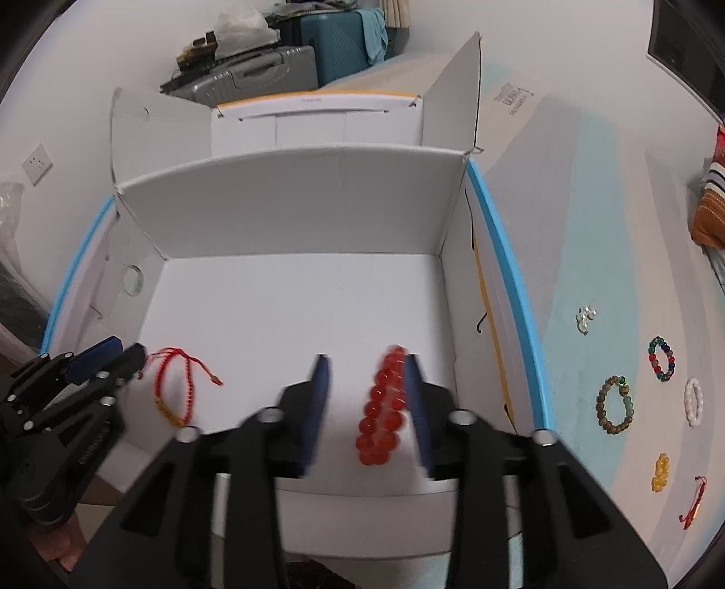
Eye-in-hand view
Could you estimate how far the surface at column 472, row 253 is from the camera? About 0.184 m.
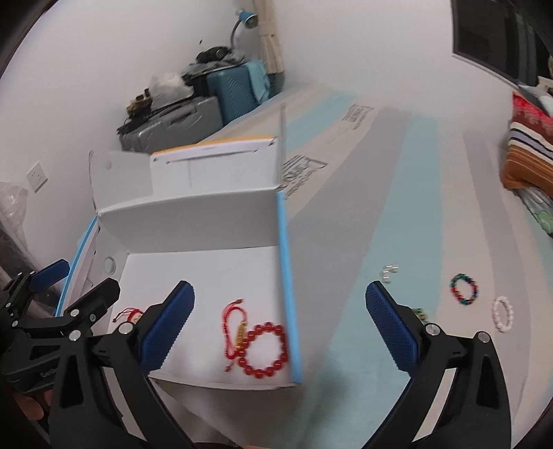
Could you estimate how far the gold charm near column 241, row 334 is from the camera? About 0.261 m.
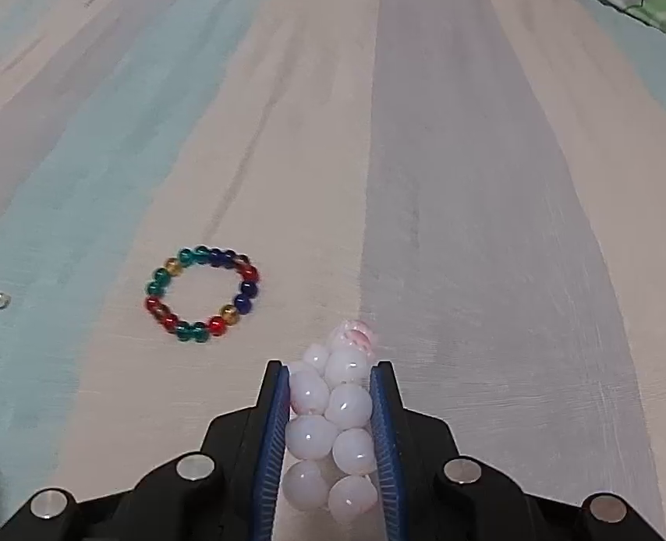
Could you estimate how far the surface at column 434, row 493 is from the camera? About 0.073 m.
